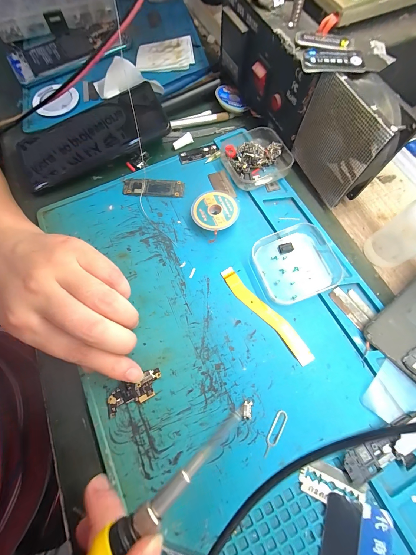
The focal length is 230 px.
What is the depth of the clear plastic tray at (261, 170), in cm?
24.3
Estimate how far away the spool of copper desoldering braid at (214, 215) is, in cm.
22.8
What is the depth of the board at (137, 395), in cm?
18.0
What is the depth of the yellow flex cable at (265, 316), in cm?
19.9
